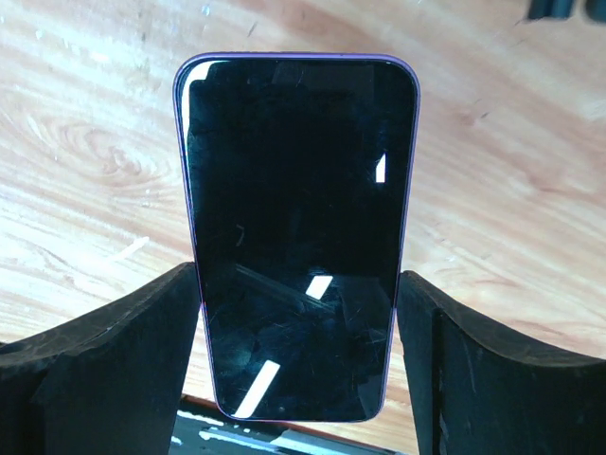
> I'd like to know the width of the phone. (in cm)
6.7 centimetres
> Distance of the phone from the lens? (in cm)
12.7 centimetres
